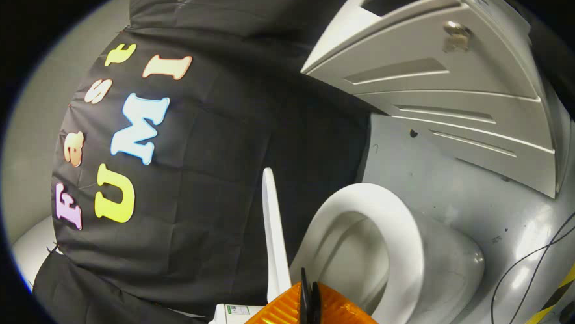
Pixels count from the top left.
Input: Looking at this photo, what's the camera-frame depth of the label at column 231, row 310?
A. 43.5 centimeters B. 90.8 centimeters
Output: A.
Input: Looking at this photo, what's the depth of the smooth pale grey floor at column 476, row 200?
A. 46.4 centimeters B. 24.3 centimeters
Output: A.
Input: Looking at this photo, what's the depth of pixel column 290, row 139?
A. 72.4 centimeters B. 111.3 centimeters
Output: B.
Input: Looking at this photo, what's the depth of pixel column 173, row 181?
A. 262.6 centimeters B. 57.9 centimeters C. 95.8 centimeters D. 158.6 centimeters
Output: C.
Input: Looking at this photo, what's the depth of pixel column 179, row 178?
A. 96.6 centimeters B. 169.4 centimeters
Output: A.
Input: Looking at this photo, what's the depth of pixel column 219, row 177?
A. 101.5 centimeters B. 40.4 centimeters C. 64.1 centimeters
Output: A.
